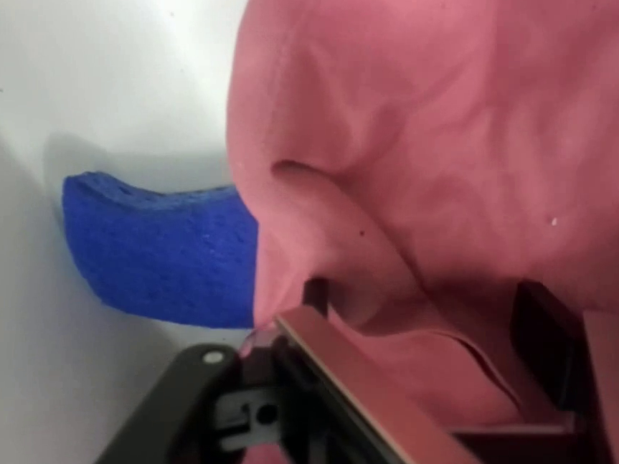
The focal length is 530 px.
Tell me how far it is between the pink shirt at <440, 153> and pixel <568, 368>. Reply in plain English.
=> The estimated distance from pixel <568, 368> to the pink shirt at <440, 153> is 64 mm.
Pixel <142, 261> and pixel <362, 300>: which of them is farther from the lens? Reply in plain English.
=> Between pixel <362, 300> and pixel <142, 261>, the one that lies farther from the camera is pixel <142, 261>.
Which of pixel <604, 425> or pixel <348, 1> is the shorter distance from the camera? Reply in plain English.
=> From the camera's viewpoint, the closer of pixel <604, 425> and pixel <348, 1> is pixel <604, 425>.
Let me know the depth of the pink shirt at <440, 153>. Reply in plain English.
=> The pink shirt at <440, 153> is at a depth of 143 mm.
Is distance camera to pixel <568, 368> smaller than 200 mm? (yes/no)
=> Yes.
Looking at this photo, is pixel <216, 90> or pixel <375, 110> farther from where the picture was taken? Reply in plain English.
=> Measured from the camera, the farther of pixel <216, 90> and pixel <375, 110> is pixel <216, 90>.
